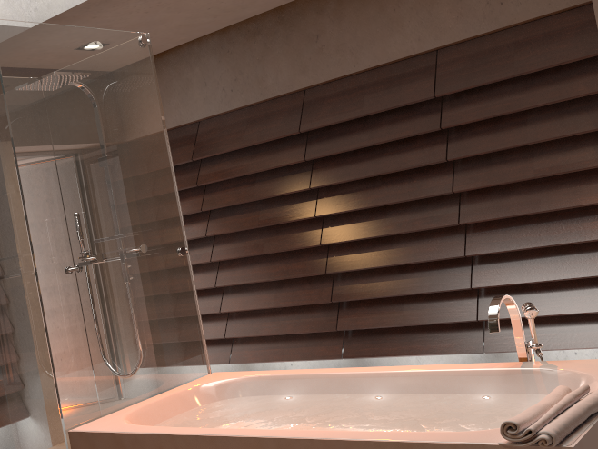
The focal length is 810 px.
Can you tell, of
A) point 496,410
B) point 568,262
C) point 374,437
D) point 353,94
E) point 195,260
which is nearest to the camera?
point 374,437

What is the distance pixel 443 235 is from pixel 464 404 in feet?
6.84

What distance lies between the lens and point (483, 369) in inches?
120

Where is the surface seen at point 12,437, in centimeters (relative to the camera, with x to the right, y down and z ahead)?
(-144, 107, 400)

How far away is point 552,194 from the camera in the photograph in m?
4.47

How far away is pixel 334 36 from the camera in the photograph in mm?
5161

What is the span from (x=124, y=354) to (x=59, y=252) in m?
0.55

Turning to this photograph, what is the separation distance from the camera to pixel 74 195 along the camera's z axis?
341 centimetres

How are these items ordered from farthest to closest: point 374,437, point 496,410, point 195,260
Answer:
point 195,260 → point 496,410 → point 374,437

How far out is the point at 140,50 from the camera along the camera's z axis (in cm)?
386

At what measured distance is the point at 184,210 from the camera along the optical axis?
19.7ft

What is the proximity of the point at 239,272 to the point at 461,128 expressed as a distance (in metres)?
1.95

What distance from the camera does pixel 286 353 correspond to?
5.62 metres

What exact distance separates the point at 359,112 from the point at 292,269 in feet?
3.90

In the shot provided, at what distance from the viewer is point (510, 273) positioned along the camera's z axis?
4.65 metres

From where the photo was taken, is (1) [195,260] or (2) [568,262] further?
(1) [195,260]

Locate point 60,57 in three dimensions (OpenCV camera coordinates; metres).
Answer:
(-1.04, -0.73, 3.45)

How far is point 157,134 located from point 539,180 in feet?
7.00

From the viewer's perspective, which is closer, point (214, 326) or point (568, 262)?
point (568, 262)

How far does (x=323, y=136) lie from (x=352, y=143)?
26 cm

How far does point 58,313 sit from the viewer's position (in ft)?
10.7

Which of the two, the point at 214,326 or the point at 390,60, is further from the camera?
the point at 214,326

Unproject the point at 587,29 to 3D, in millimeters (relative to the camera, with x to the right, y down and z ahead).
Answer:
(1511, -1025, 4296)
